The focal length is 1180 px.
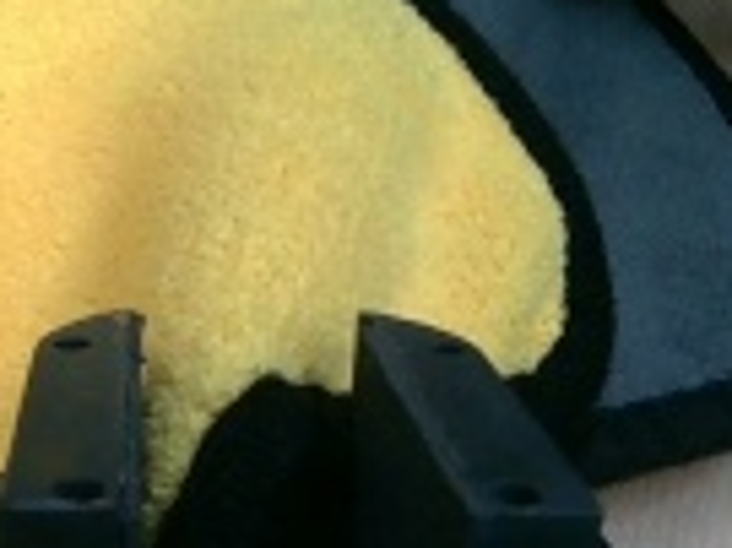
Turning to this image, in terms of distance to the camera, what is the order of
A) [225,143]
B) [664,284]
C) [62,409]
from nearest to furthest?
[62,409], [225,143], [664,284]

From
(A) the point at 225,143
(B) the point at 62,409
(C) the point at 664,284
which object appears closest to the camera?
(B) the point at 62,409

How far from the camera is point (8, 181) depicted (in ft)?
0.488

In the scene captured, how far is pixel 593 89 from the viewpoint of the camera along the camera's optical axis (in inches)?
8.95

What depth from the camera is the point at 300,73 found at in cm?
15.8

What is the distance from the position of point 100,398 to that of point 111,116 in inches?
3.05

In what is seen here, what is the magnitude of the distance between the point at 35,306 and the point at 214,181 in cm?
2.5

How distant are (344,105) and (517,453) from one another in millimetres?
81

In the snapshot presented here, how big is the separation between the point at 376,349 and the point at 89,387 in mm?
24

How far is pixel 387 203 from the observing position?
156mm

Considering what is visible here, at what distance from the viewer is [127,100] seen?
16.0 centimetres

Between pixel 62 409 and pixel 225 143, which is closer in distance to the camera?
pixel 62 409

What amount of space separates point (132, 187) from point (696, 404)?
9.1 centimetres

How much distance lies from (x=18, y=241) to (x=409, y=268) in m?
0.051

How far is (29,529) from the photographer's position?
0.073 m

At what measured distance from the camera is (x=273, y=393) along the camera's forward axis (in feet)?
0.372

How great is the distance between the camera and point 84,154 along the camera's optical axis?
15.3 cm

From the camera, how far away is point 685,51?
0.814 feet

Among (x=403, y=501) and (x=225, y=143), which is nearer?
(x=403, y=501)

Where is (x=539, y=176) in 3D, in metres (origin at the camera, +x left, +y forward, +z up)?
(-0.025, 0.184, 0.014)

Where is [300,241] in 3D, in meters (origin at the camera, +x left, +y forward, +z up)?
(0.008, 0.133, 0.004)

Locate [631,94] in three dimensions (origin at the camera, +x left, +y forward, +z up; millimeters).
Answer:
(-47, 231, 32)
